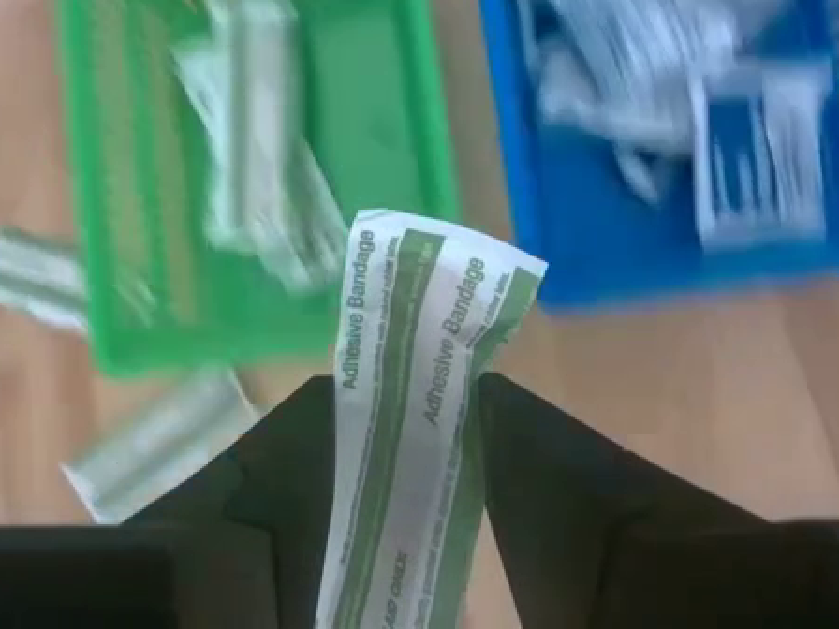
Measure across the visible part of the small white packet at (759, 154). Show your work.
Actual size ≈ 3.5 cm
Endpoints: (695, 156), (820, 153)
Apparent size = √((820 − 695)² + (156 − 153)²) = 125 px
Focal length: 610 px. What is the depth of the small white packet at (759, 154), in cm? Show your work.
Depth = focal length × actual size / apparent size = 610 × 3.5 / 125 = 17.1 cm
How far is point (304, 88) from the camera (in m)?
0.227
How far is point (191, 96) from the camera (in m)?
0.227
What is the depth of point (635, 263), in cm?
19.7
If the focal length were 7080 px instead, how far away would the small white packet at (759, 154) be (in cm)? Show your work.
Depth = focal length × actual size / apparent size = 7080 × 3.5 / 125 = 198.2 cm
